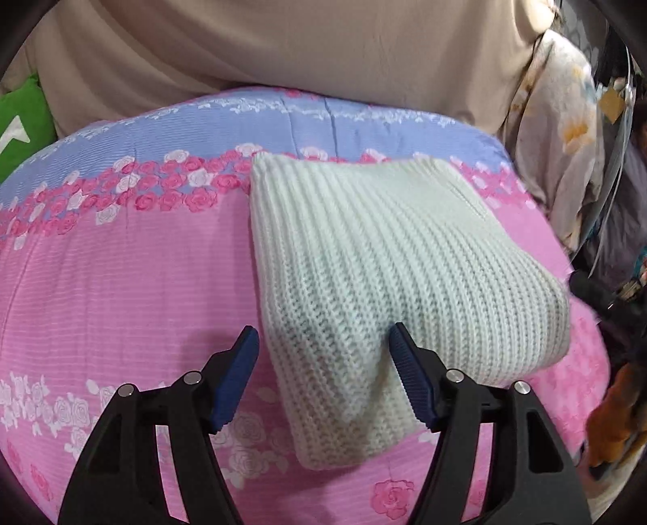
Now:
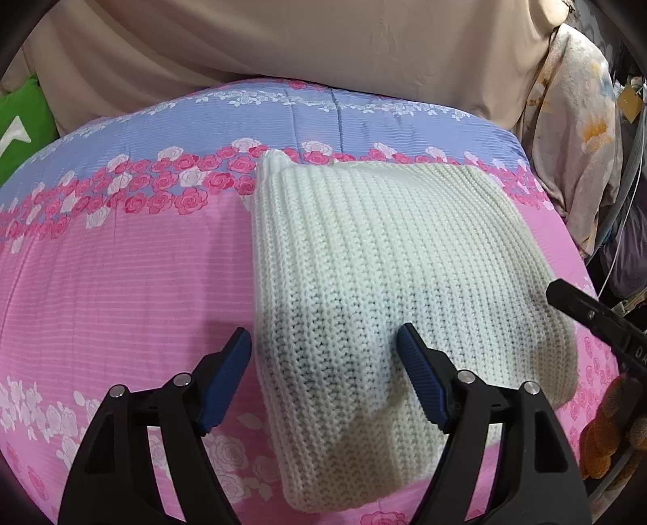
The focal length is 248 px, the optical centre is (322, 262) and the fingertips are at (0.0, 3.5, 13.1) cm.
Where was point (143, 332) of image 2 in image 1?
[160, 318]
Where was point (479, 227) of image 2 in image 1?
[465, 225]
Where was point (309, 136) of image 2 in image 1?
[306, 142]
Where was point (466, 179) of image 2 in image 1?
[451, 181]
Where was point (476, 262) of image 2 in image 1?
[461, 258]
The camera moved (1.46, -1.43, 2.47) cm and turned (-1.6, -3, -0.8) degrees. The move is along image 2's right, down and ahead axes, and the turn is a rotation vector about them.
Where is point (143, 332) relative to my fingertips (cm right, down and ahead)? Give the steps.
Same point in image 1: (160, 318)
Lens distortion: too large to triangulate
Estimated depth ≈ 14.2 cm
Right of the camera ≈ -13.2 cm
Down from the camera ≈ 5.2 cm
Offset = (right, down, depth) - fingertips = (-13.2, 5.2, 14.2) - (0.0, 3.5, 13.1) = (-13.2, 1.7, 1.1) cm
If I closed now, would that point be between the fingertips? no
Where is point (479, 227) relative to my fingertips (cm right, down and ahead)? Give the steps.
Same point in image 1: (465, 225)
Lens distortion: too large to triangulate
Estimated depth ≈ 16.2 cm
Right of the camera ≈ 12.1 cm
Down from the camera ≈ -2.7 cm
Offset = (right, down, depth) - fingertips = (12.1, -2.7, 16.2) - (0.0, 3.5, 13.1) = (12.1, -6.2, 3.1) cm
If I closed now, would that point be between the fingertips? no
